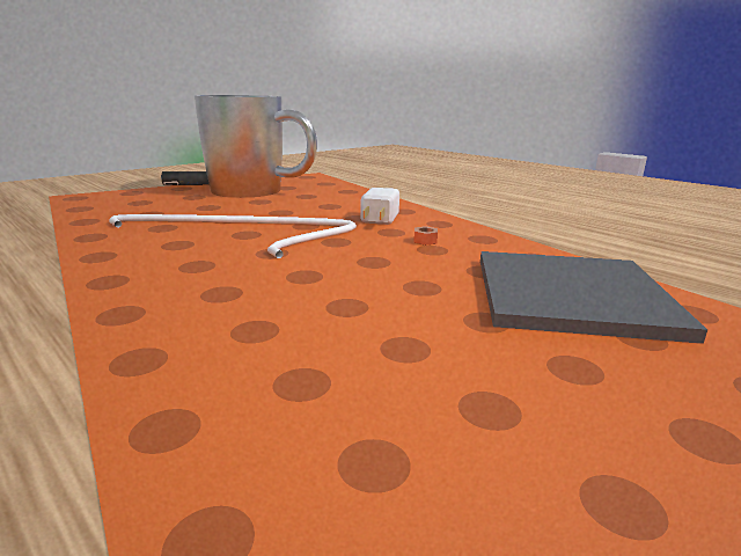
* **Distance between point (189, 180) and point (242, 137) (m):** 0.10 meters
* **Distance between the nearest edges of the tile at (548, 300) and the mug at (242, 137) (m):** 0.22 meters
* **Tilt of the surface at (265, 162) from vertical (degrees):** 5°
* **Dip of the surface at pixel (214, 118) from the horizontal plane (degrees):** 89°
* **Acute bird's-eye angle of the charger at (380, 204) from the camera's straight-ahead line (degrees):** 12°
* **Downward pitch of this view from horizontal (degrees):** 22°
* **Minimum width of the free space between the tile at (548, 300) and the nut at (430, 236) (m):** 0.04 meters
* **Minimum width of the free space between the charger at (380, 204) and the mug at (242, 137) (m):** 0.08 meters
